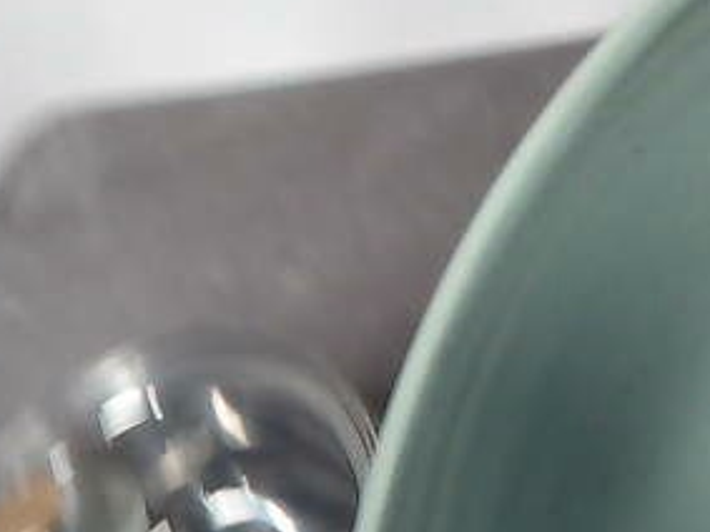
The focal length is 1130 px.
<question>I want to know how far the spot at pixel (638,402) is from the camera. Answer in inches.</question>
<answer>about 5.9 in</answer>
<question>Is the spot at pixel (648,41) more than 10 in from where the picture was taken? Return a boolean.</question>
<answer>false</answer>
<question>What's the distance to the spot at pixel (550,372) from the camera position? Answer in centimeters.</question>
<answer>about 14.0 cm</answer>
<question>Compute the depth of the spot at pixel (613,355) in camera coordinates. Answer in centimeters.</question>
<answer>about 14.6 cm</answer>
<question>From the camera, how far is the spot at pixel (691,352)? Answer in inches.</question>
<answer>about 6.0 in</answer>
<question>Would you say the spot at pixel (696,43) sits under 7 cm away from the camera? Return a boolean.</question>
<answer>false</answer>
